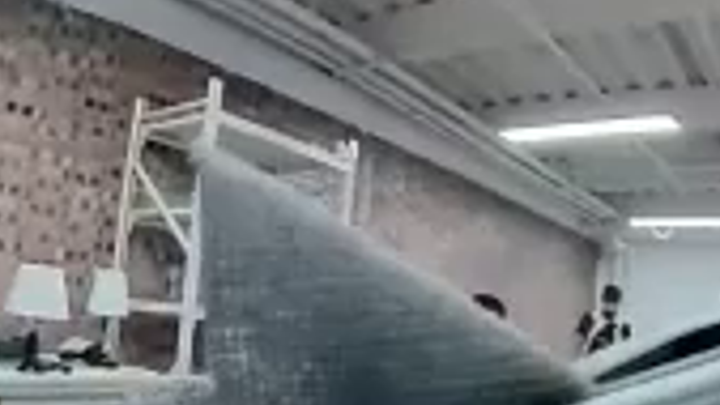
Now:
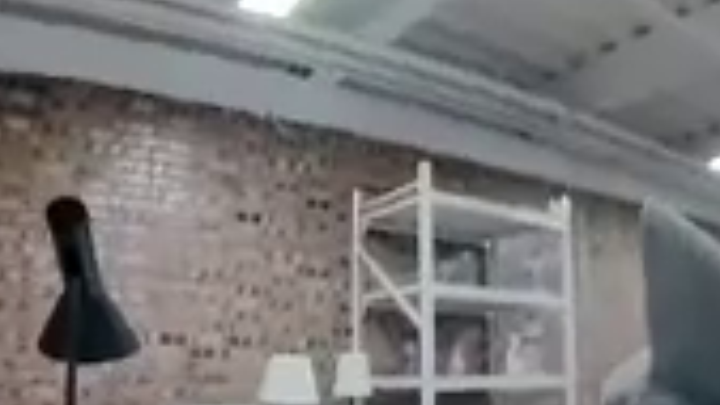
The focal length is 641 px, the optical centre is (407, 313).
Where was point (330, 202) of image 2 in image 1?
[110, 105]
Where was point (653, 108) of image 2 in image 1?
[457, 69]
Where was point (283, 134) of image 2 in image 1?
[70, 23]
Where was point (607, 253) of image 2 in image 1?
[389, 204]
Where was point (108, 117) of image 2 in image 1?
out of view
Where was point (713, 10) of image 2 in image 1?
out of view
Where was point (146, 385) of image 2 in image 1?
out of view
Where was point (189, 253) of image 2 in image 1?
out of view
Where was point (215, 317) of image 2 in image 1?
out of view
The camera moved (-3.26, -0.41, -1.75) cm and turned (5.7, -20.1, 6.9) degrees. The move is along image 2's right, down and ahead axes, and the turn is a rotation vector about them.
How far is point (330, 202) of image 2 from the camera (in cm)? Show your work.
Match in image 1: (110, 105)
Lens distortion: too large to triangulate
Depth ≈ 317.1 cm
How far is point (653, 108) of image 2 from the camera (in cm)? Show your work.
Match in image 1: (457, 69)
Lens distortion: too large to triangulate
Depth ≈ 404.8 cm
